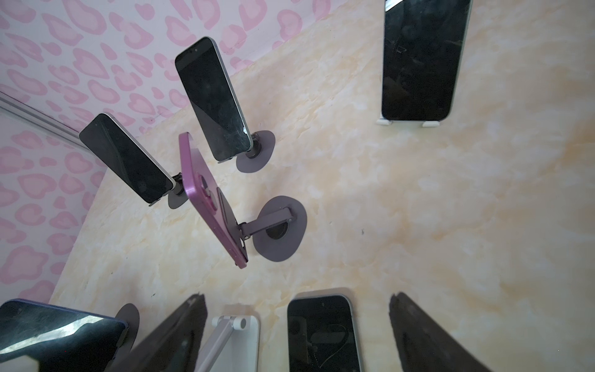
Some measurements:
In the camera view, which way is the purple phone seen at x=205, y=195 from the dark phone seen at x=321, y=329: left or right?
Left
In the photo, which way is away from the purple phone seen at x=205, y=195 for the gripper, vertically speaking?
Down
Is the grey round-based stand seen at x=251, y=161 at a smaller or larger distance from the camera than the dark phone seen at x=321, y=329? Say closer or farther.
Farther
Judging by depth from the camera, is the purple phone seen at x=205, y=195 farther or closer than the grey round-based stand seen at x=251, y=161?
Closer
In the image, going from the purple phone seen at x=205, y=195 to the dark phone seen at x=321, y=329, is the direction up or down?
Down
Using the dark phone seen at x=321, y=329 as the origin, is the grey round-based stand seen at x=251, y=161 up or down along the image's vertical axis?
Up
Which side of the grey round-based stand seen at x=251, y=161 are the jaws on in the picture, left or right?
Right
